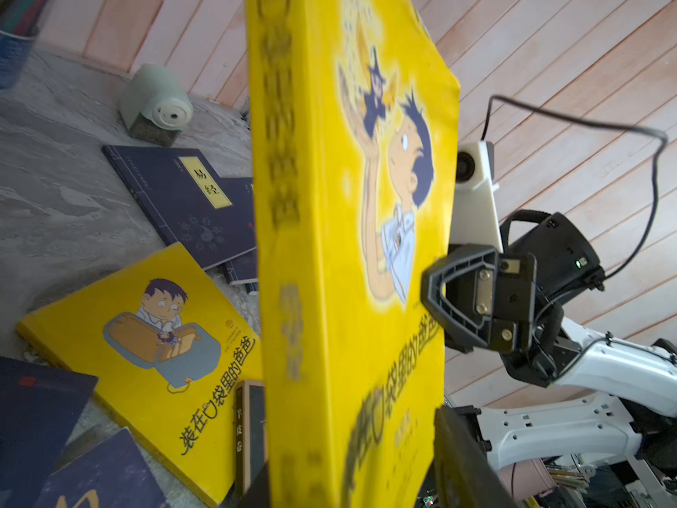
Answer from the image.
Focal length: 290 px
Query: If the image were flipped vertically, which would be further left, the navy book at (x=37, y=405) or the yellow book at (x=150, y=330)?
A. the navy book B. the yellow book
Result: A
Query: Which way, right or left in the camera's view, would the yellow book at (x=150, y=330) move if kicked on the side turned away from the navy book at (x=37, y=405)?
A. left B. right
Result: A
Query: If the image is split into two equal columns numbered 0 and 1 from the left, which holds the dark book at (x=109, y=478), column 1 or column 0?
A. column 1 B. column 0
Result: B
Query: Nudging the dark book at (x=109, y=478) so it sits nearer the image's vertical centre line means moving it which way, left or right?
A. left B. right
Result: B
